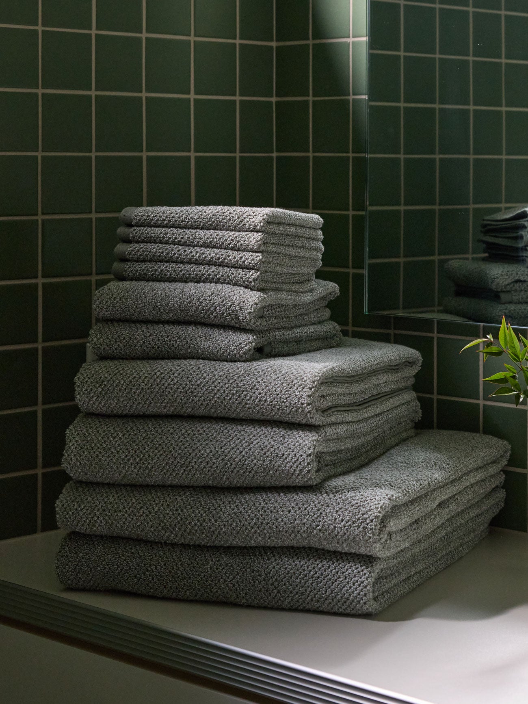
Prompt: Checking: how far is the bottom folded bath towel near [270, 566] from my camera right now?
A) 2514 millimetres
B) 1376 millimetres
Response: B) 1376 millimetres

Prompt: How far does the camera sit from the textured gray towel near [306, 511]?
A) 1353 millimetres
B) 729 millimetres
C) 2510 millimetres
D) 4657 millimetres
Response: A) 1353 millimetres

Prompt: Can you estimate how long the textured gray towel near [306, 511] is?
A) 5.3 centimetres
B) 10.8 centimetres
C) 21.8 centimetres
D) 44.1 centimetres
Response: D) 44.1 centimetres

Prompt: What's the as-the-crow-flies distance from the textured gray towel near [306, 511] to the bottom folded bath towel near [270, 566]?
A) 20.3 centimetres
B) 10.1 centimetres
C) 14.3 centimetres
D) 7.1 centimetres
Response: D) 7.1 centimetres

